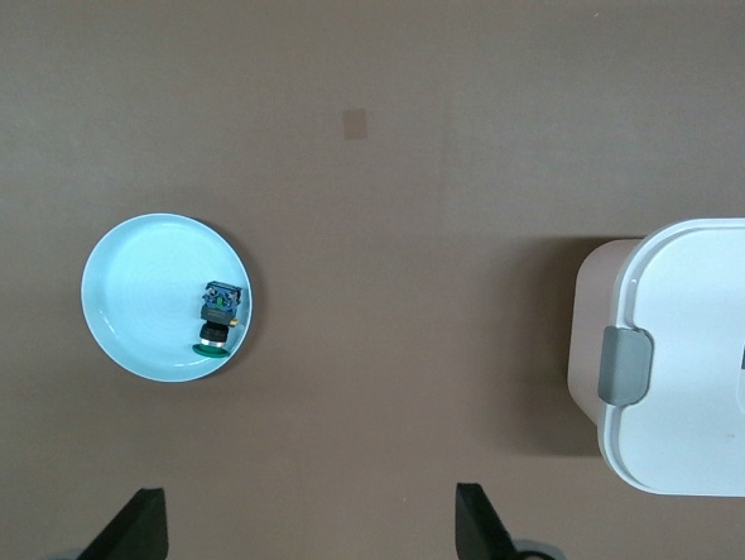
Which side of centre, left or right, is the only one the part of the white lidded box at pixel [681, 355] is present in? right
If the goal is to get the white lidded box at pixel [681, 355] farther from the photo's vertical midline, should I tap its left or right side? left
